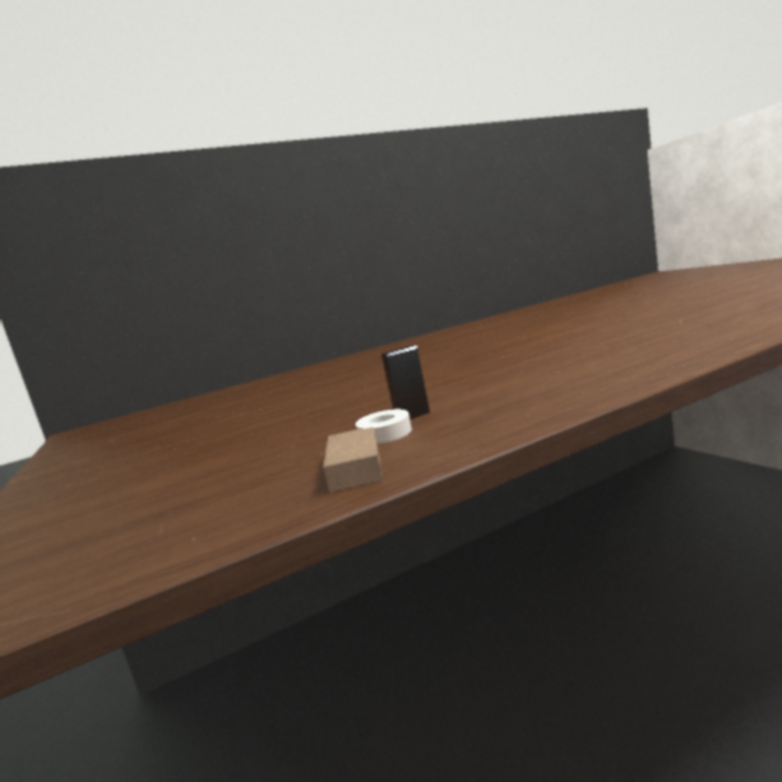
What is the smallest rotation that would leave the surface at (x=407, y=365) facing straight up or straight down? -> 90°.
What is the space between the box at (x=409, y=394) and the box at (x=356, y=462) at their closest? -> 84 millimeters.
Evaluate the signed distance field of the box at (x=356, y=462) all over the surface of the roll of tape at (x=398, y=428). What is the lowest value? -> 17 millimeters.
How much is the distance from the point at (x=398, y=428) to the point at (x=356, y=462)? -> 122 millimeters.
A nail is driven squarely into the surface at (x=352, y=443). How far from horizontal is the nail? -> 90°.
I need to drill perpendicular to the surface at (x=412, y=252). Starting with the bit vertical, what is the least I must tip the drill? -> 90°.
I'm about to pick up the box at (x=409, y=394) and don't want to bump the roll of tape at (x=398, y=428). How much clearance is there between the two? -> 8 millimeters.
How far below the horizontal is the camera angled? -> 12°.
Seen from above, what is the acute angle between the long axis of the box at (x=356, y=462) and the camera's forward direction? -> 2°.
